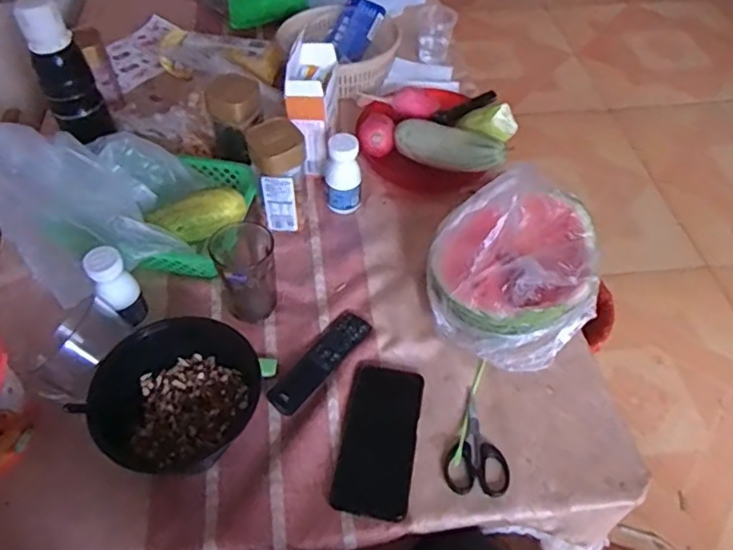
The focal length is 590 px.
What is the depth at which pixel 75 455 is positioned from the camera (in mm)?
610

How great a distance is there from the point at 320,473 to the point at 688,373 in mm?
876

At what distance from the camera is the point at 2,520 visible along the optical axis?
1.858ft

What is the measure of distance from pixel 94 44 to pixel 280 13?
38.9 cm

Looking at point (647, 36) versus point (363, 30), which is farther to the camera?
point (647, 36)

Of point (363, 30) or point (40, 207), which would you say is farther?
point (363, 30)

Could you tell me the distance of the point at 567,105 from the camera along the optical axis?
172.2cm

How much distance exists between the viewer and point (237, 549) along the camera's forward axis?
0.56 meters

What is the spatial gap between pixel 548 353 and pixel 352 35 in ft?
2.19

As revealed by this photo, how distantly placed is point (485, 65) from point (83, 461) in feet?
5.24

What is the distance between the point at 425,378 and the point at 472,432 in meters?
0.08

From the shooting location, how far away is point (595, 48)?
1875mm

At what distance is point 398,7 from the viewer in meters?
1.16

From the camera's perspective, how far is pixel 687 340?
3.830ft

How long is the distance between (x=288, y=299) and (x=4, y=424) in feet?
1.08

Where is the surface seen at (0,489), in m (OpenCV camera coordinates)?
(-0.367, 0.215, 0.579)

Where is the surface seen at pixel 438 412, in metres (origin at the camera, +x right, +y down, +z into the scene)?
(0.078, 0.150, 0.647)

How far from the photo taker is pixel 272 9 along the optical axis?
112.2cm

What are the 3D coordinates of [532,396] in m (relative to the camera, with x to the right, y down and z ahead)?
(0.184, 0.135, 0.665)

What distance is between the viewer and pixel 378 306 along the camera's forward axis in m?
0.73

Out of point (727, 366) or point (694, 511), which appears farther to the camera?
point (727, 366)

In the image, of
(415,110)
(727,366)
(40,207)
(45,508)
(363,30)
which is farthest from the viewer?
(727,366)

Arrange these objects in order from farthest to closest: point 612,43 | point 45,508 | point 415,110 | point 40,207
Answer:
point 612,43 > point 415,110 > point 40,207 > point 45,508
